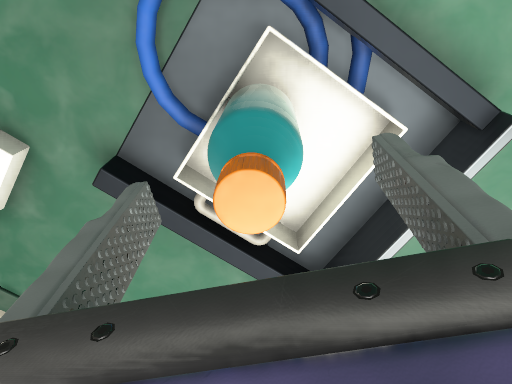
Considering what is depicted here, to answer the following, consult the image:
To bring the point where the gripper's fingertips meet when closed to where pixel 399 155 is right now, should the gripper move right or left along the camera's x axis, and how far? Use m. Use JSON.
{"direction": "right", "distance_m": 0.054}

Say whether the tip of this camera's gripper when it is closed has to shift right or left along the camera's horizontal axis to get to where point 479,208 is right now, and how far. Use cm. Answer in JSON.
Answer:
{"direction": "right", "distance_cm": 5.8}

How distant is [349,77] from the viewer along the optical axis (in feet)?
1.010

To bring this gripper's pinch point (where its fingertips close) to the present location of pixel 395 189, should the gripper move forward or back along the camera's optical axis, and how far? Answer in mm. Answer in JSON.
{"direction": "back", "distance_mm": 35}

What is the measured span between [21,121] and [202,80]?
173 millimetres

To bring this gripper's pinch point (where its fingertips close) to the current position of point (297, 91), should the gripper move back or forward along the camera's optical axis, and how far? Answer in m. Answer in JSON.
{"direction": "forward", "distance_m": 0.122}

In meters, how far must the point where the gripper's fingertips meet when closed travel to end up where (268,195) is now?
0.018

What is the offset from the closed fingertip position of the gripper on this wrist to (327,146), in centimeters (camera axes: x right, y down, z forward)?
(6.0, -3.4, 14.0)

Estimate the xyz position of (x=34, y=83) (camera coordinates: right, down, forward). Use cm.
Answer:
(-19.3, -9.5, 32.6)

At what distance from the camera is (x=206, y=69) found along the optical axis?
1.028 feet

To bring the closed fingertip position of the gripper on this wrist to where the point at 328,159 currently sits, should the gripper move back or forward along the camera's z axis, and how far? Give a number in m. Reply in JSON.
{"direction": "forward", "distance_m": 0.145}

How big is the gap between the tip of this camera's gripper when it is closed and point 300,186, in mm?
162

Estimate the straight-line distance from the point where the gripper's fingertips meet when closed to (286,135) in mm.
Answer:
40

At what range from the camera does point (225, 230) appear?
13.99 inches

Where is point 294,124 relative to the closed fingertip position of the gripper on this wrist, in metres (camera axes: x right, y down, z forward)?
(0.021, -0.036, 0.044)

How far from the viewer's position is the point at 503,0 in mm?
286

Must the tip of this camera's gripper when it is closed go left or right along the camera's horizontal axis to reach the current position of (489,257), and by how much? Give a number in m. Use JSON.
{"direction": "right", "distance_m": 0.040}

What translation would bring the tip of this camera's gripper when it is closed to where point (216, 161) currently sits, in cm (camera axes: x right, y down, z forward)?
(-2.5, -1.2, 2.7)

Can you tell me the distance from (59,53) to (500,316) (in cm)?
35.5

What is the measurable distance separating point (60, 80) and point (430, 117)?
0.322 metres
